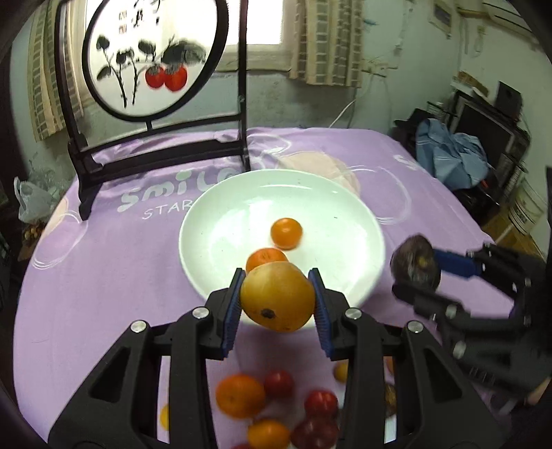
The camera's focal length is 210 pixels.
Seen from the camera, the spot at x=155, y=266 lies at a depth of 233 millimetres.
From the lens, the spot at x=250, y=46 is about 719 millimetres away.
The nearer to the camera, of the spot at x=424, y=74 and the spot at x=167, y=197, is the spot at x=167, y=197.
